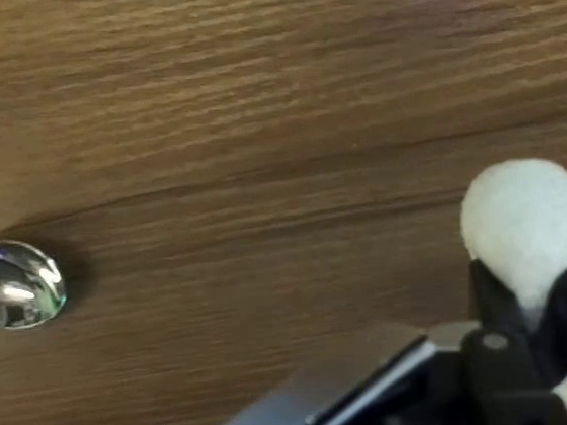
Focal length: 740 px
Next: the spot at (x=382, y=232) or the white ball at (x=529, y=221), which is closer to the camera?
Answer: the white ball at (x=529, y=221)
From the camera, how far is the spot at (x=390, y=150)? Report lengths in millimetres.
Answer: approx. 242 mm
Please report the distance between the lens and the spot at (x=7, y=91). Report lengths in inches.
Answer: approx. 10.0 in
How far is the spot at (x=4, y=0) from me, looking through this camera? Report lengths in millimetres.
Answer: approx. 243 mm
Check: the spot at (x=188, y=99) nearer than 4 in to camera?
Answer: nope
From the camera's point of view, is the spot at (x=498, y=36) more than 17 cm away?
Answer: yep
